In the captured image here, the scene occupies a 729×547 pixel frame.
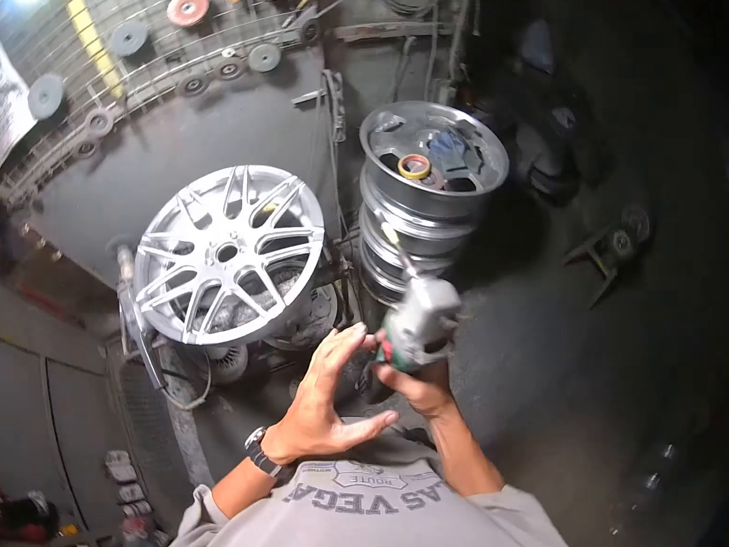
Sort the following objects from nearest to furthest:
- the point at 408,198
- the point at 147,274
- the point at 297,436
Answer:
the point at 297,436
the point at 147,274
the point at 408,198

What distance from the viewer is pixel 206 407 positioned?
1163mm

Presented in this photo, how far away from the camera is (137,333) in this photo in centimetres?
61.2

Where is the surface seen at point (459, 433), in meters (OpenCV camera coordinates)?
(0.136, 0.214, 0.337)

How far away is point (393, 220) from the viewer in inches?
39.66

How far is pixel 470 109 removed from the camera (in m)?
1.27

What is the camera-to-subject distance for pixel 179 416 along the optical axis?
1.11 m

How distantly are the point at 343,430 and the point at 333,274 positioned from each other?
534mm

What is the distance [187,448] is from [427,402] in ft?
4.59

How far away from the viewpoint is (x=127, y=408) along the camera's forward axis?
41.27 inches

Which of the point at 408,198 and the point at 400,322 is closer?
the point at 400,322

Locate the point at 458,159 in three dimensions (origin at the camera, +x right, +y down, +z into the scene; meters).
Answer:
(0.297, -0.347, 0.812)

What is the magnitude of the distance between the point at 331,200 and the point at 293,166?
28.4 cm

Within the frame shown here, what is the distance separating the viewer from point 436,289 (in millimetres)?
299

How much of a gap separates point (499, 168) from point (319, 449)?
3.013ft

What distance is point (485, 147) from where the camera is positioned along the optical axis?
0.90m

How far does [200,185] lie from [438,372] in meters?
0.82

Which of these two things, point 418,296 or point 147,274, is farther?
point 147,274

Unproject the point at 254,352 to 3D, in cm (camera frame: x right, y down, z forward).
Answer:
(-50.4, 37.0, 124.0)

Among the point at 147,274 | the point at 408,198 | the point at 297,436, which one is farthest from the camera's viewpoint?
the point at 408,198

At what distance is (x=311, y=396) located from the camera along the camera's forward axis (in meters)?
0.28

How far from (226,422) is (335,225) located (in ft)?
3.75
